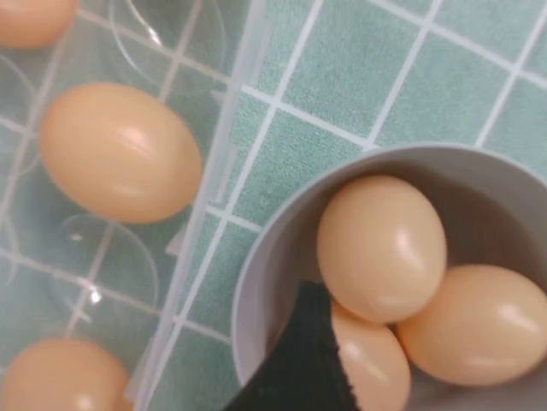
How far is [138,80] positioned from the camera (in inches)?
7.70

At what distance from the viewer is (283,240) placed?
19.4 centimetres

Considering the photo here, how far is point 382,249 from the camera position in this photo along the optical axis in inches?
6.42

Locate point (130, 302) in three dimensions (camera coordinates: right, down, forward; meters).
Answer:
(-0.058, 0.037, 0.209)

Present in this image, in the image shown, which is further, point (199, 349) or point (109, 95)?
point (199, 349)

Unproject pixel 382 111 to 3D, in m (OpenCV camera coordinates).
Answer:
(0.041, -0.038, 0.201)

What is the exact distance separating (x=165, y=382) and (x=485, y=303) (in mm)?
129

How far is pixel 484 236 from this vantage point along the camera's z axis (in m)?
0.200

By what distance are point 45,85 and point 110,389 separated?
0.113m

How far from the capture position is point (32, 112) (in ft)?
0.643

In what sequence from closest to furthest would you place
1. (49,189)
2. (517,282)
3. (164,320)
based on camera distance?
1. (164,320)
2. (517,282)
3. (49,189)

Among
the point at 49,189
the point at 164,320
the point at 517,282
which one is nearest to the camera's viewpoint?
the point at 164,320

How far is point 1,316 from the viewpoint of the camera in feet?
0.686

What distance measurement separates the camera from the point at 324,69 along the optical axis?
0.198m

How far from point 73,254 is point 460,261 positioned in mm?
152

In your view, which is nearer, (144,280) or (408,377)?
(408,377)

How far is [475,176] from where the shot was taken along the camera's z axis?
17.7 centimetres

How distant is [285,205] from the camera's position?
0.155m

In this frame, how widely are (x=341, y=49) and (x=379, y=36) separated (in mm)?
15

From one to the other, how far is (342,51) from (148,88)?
74 mm

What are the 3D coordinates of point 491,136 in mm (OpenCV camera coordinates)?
(84, -29, 202)

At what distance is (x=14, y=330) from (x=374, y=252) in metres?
0.148

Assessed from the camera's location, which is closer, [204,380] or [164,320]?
[164,320]
